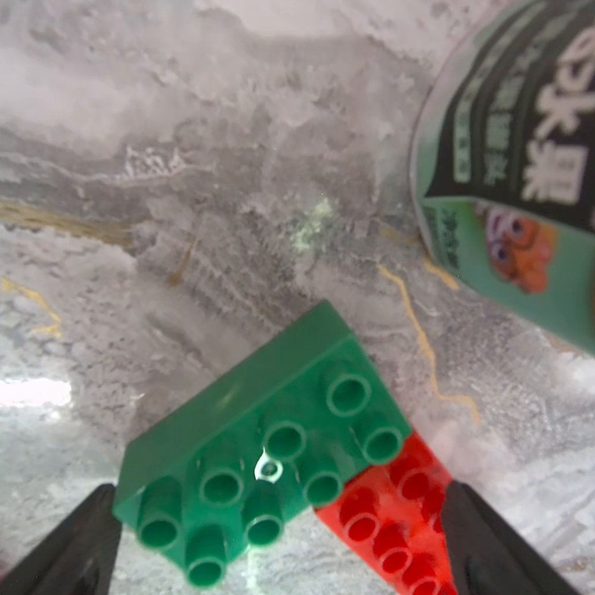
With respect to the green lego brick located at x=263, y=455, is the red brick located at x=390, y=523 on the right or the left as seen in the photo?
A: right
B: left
A: right
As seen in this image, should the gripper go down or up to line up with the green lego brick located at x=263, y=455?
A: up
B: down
A: up
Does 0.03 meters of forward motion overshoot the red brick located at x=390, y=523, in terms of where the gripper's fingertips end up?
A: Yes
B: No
A: Yes
